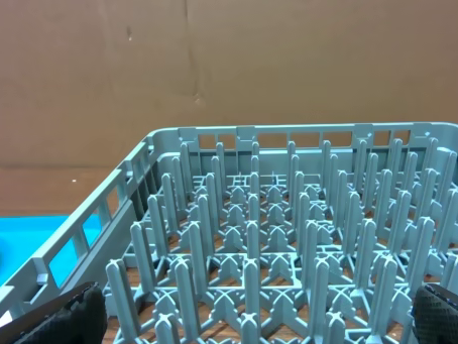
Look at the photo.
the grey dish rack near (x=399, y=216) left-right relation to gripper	Right
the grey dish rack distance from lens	13.8 inches
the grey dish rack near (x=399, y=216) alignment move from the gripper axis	5.9 inches to the right, 4.3 inches down
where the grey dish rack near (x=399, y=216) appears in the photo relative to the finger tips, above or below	Above
